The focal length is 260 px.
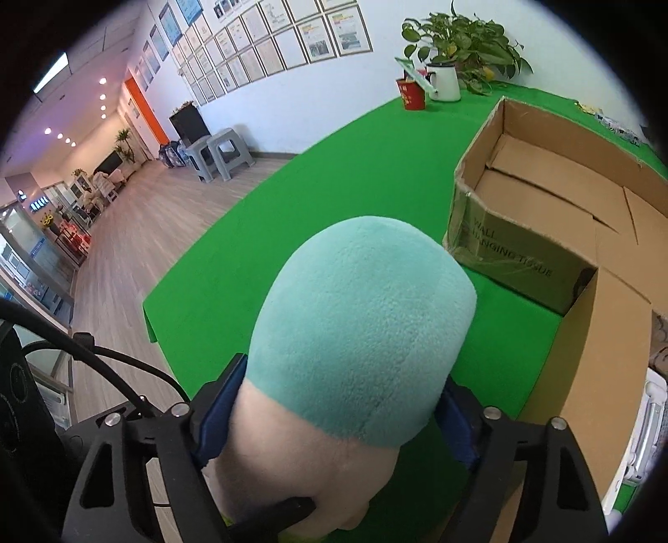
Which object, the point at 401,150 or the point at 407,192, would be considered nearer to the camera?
the point at 407,192

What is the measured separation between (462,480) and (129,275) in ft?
9.357

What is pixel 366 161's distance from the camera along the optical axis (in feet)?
1.235

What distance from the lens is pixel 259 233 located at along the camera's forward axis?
0.337 m

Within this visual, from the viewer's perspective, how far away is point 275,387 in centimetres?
8.1

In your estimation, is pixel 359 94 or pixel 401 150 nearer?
pixel 401 150

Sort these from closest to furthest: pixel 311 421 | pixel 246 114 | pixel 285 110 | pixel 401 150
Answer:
pixel 311 421
pixel 401 150
pixel 285 110
pixel 246 114

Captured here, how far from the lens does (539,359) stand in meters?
0.148

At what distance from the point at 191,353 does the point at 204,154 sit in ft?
9.491

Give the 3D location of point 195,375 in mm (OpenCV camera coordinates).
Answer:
(-149, 92, 230)

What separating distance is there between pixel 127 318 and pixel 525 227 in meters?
2.356

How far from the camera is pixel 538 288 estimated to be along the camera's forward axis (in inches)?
6.00

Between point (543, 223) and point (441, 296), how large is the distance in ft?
0.772

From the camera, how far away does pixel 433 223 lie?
10.19 inches

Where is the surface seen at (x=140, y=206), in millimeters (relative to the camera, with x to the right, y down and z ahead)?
(-3270, -1367, 3183)

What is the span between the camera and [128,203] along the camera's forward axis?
12.033 ft

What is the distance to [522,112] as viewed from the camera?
0.861 ft

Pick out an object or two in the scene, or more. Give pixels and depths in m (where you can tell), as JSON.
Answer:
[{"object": "red cup", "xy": [411, 94], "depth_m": 0.449}, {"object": "potted plant", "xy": [459, 37]}, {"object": "open cardboard box", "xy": [513, 259], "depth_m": 0.155}]
